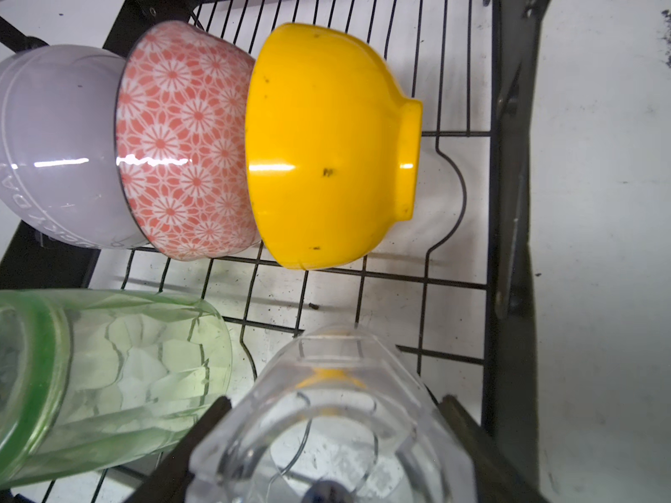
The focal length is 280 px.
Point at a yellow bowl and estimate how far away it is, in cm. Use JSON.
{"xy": [333, 123], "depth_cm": 10.0}
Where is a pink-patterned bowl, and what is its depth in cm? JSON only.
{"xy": [182, 100], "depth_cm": 11.2}
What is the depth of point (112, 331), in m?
0.116
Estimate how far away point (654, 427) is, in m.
0.138
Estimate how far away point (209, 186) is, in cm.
12.1
